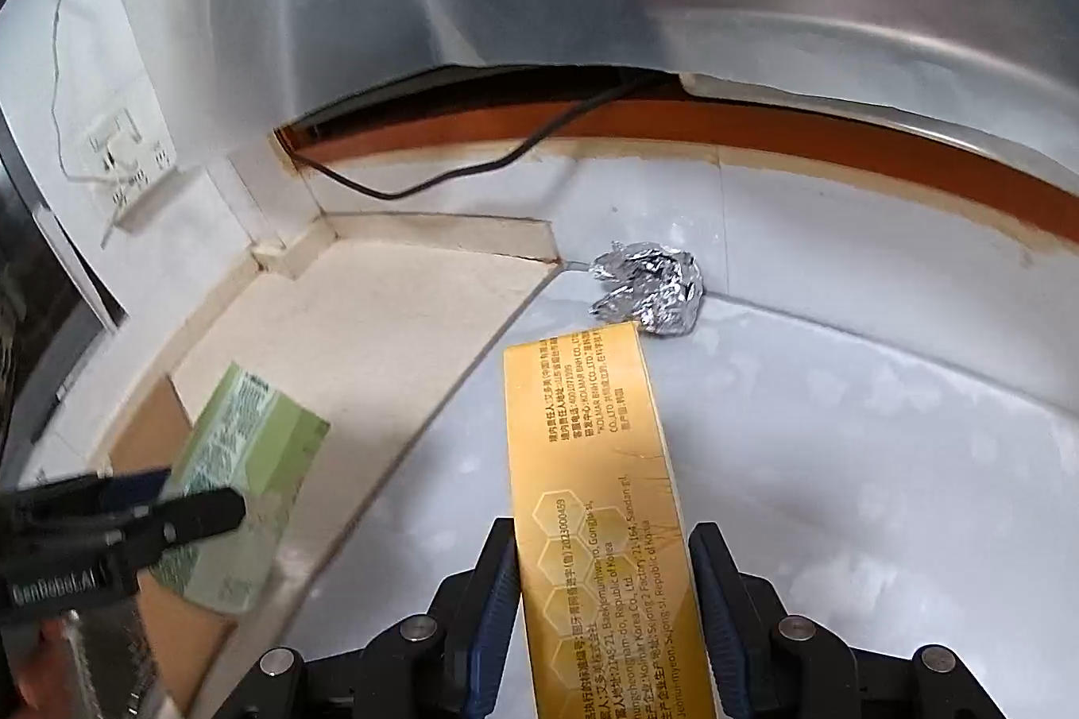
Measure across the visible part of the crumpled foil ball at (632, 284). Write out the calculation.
Real size ≈ 7.5 cm
Edge pixels: (592, 275), (701, 300)
Size in the image = √((701 − 592)² + (300 − 275)²) = 112 px
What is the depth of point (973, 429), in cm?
22.8
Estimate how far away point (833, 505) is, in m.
0.227
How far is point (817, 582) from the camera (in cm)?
20.7
